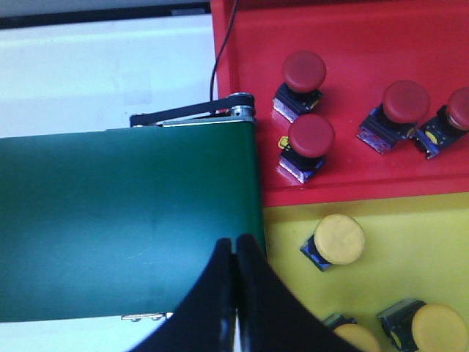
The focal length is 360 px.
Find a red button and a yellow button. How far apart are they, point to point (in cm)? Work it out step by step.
Red button: at (303, 70), depth ≈ 31.3 cm
Yellow button: at (339, 236), depth ≈ 27.2 cm
Difference in the image plane ≈ 13.7 cm
Depth difference = 31.3 − 27.2 = 4.1 cm
Straight-line distance = √(difference in the image plane² + depth difference²) = √(13.7² + 4.1²) = 14.3 cm
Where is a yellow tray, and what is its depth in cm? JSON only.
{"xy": [414, 258], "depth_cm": 33.7}
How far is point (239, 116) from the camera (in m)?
0.311
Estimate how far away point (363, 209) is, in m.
0.344
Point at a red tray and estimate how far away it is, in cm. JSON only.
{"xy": [374, 44], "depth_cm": 40.6}
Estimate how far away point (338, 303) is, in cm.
32.8
